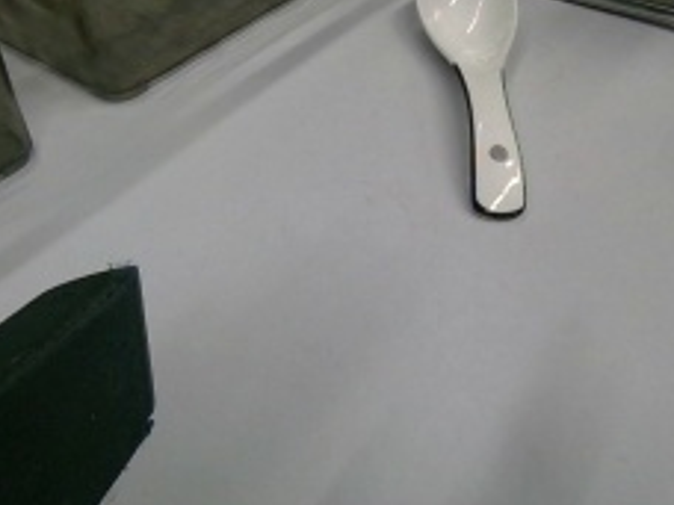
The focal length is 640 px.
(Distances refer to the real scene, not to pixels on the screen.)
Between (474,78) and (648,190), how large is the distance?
7.4 centimetres

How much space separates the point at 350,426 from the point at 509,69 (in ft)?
0.56

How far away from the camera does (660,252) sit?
7.53 inches

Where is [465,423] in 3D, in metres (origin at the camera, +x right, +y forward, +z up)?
(0.031, 0.153, -0.041)

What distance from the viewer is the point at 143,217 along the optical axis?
194 millimetres

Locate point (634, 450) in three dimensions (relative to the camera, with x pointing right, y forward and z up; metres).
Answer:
(0.072, 0.149, -0.048)

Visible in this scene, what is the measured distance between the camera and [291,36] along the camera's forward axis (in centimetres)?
26.2

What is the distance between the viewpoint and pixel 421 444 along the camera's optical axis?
5.88 inches

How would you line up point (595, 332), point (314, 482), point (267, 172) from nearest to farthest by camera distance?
1. point (314, 482)
2. point (595, 332)
3. point (267, 172)

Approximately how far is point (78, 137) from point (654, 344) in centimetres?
18.8

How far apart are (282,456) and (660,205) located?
0.15m

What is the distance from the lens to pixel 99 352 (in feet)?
0.25

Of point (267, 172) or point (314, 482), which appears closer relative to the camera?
point (314, 482)

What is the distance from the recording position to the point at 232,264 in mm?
184

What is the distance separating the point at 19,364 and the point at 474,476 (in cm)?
10.8

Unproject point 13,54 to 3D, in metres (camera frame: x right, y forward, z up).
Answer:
(-0.117, 0.245, 0.072)

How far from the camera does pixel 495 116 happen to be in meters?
0.22

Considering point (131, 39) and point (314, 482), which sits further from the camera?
point (131, 39)

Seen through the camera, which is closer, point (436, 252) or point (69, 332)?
point (69, 332)

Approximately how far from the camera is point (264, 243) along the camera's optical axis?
7.44 inches

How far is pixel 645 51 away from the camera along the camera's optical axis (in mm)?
269

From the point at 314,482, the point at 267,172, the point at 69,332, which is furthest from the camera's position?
the point at 267,172

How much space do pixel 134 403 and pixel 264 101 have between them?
16.7 cm
